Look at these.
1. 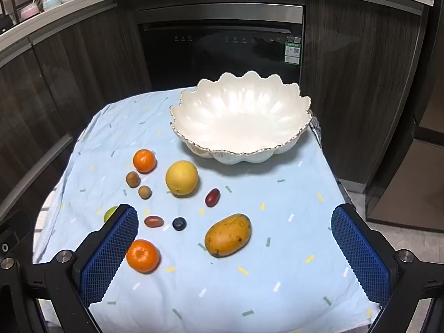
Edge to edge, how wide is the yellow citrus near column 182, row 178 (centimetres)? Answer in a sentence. It measures about 5cm.
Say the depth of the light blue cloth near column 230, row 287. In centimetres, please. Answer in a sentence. It's 26cm away.
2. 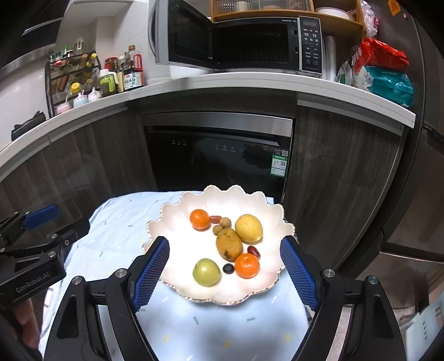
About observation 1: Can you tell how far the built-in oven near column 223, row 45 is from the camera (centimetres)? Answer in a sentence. Its depth is about 69cm.
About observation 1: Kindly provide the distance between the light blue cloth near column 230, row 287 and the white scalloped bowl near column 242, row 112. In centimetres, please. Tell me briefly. Somewhere around 38cm.
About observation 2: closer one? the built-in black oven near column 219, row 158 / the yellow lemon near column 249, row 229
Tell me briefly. The yellow lemon, by the look of it.
